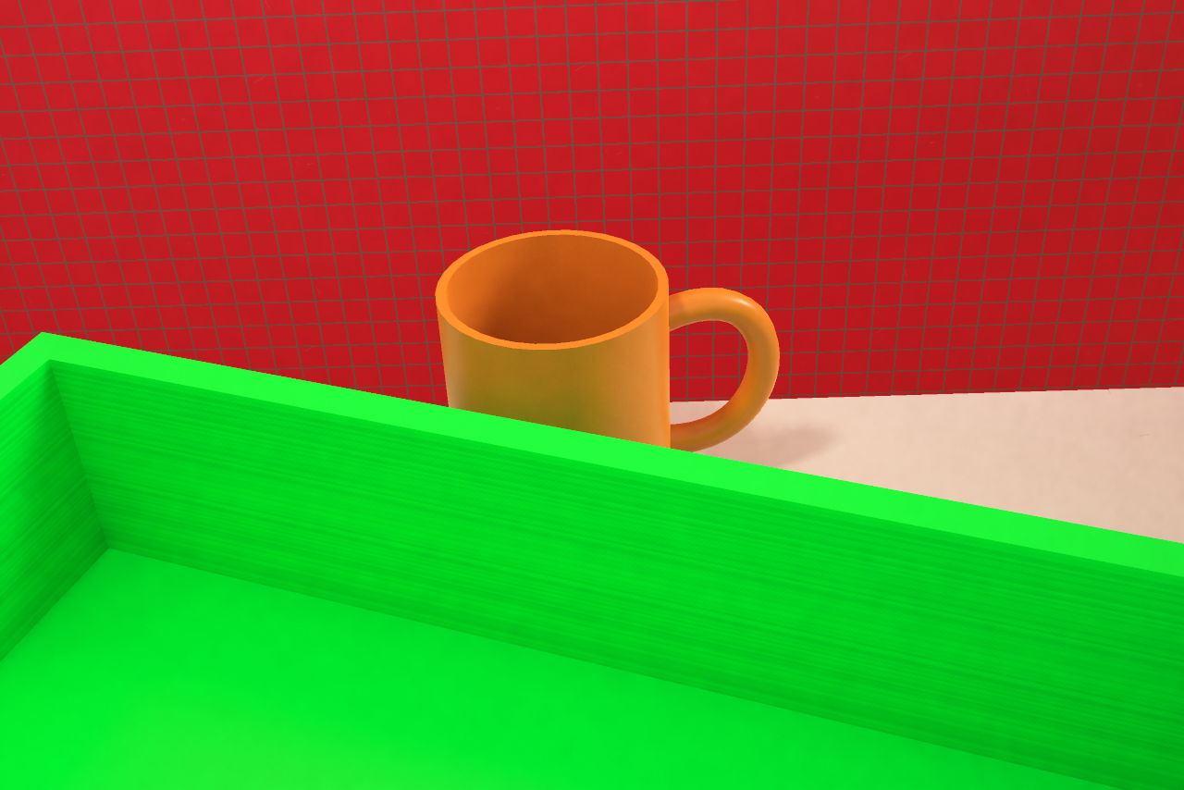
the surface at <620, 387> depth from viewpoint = 15.6 in
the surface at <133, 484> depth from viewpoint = 16.7 in
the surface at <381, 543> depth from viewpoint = 15.7 in
